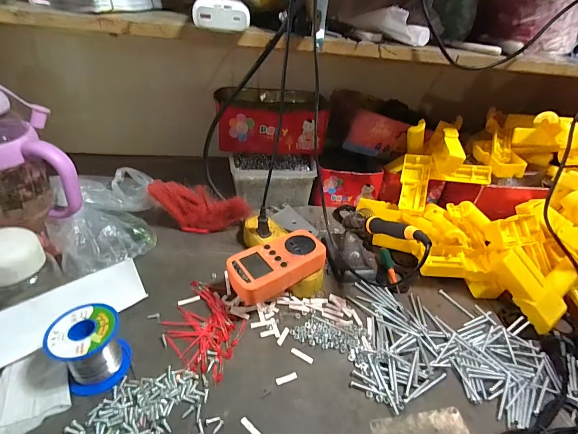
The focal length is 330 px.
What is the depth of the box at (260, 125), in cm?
67.8
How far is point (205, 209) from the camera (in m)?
0.536
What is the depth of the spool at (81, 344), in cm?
34.1
